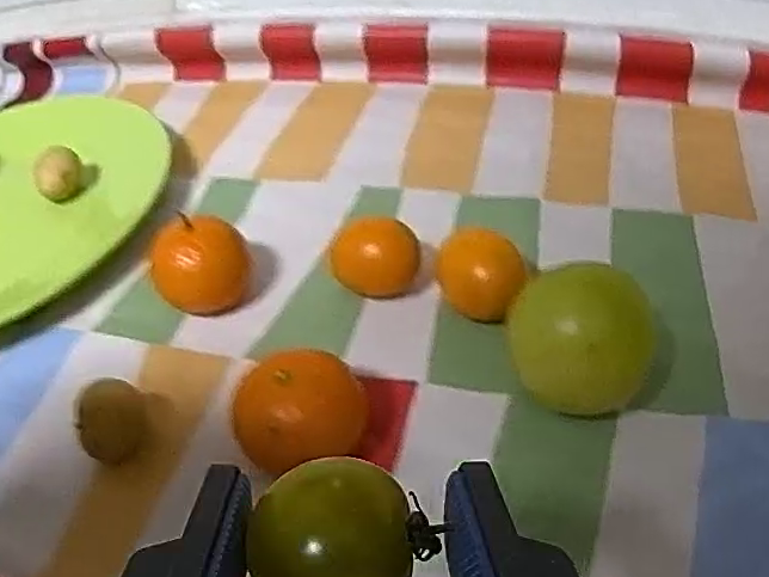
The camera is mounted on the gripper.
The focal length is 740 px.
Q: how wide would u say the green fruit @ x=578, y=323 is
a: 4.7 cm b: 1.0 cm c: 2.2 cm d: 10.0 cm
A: a: 4.7 cm
